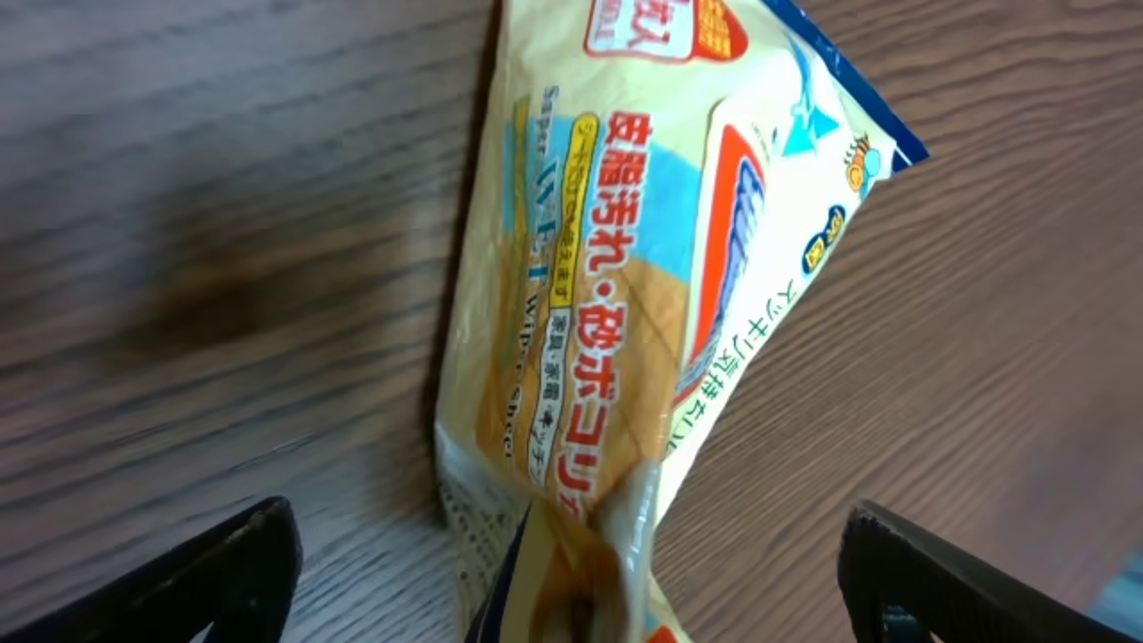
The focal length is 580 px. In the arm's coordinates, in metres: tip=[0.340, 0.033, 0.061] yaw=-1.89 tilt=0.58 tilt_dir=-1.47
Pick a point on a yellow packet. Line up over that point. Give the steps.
Yellow packet: at (608, 306)
Going straight down, the gripper lands at: (565, 531)
Error right in the picture ≈ 0.008 m
Error up in the picture ≈ 0.037 m
Picture right, in the arm's axes = (cos(yaw), sin(yaw)) = (cos(-1.89), sin(-1.89)) = (-0.314, -0.949)
Picture up, in the arm's axes = (-sin(yaw), cos(yaw)) = (0.949, -0.314)
Move = error right × picture right + error up × picture up = 0.008 × (-0.314, -0.949) + 0.037 × (0.949, -0.314) = (0.033, -0.019) m
Target = tip + move = (0.340, 0.033) + (0.033, -0.019) = (0.373, 0.014) m
Length of the move = √(0.033² + (-0.019)²) = 0.038 m
Lined up before moving (within 0.02 m)? 0.038 ≥ 0.02, so no
